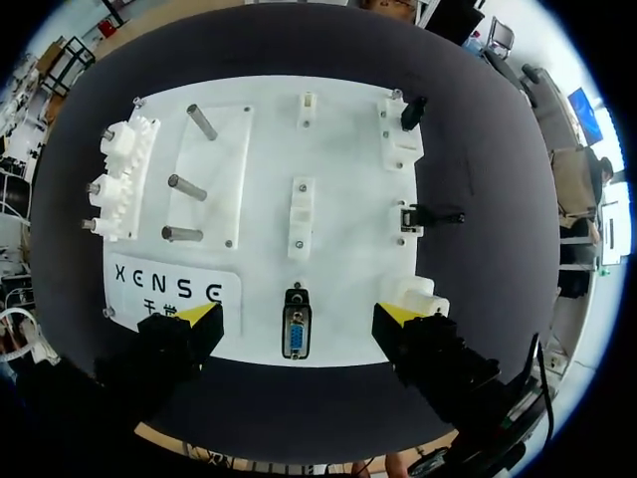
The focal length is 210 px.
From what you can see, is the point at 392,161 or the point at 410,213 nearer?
the point at 410,213

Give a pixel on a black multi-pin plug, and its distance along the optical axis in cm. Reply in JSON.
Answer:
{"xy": [295, 333], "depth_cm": 10.2}

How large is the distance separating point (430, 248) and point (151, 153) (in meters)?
0.269

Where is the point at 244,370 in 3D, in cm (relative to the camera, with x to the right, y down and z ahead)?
(-5.5, 12.1, 15.0)

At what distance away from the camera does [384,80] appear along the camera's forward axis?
6.76 inches

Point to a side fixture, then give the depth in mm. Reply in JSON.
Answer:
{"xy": [430, 214], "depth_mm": 108}

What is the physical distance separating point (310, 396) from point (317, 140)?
0.224m

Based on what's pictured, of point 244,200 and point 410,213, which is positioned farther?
point 244,200

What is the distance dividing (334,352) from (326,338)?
0.015 meters

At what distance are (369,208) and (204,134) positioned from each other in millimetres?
146

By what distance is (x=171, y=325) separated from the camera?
0.205 ft

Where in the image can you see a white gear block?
(121, 178)

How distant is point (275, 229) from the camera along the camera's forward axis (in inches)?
5.94

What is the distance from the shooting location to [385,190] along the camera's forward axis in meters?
0.156

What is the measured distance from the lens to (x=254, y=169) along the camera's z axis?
0.152 m

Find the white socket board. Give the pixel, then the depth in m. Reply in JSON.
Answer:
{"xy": [347, 178], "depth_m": 0.155}

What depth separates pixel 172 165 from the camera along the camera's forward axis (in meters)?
0.148

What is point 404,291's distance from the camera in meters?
0.124

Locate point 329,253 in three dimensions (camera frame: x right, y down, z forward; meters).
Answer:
(0.017, 0.015, 0.152)

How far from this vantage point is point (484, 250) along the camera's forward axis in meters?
0.167

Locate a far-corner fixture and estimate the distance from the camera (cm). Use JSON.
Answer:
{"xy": [411, 111], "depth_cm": 11.7}

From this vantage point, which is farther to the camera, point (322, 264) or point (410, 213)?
point (322, 264)
